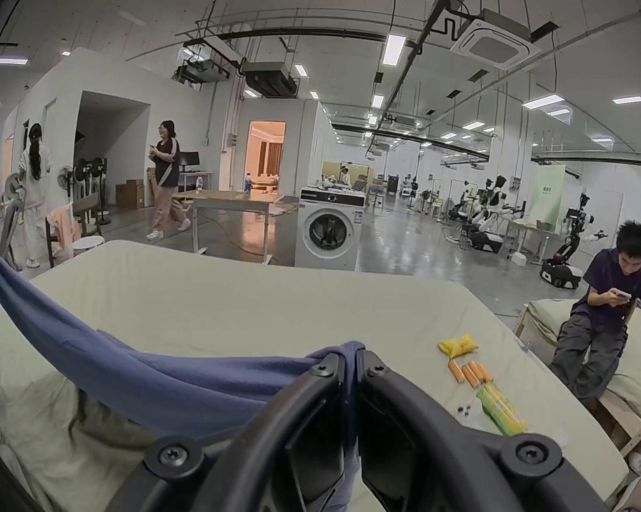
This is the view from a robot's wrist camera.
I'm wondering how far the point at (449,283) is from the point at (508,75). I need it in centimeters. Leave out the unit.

612.2

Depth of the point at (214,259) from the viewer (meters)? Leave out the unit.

1.123

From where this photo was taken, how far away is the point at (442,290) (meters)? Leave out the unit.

1.021

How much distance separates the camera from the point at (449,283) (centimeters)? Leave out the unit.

110.5

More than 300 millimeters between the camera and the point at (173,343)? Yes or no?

Yes

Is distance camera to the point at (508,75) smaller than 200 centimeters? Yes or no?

No

